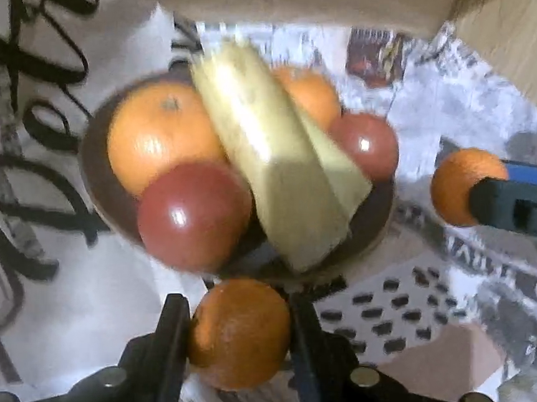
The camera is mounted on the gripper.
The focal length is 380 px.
Which side of centre would the dark red tomato located at (x=365, y=138) appear on in a copy of this photo wrongly mirrored left-to-right twice, right or left? -> right
Relative to the dark red tomato located at (x=365, y=138), does the large red fruit located at (x=196, y=211) belong to the foreground or the background of the shot? -> the foreground
If a cursor that belongs on the large red fruit located at (x=196, y=211) sat on the dark red tomato located at (x=365, y=138) instead, which way would it be off, left or right? -> right
Applying a synthetic depth-of-field filter focused right near the lens, which would lose more detail, the dark red tomato located at (x=365, y=138) or the large red fruit located at (x=196, y=211)? -> the dark red tomato
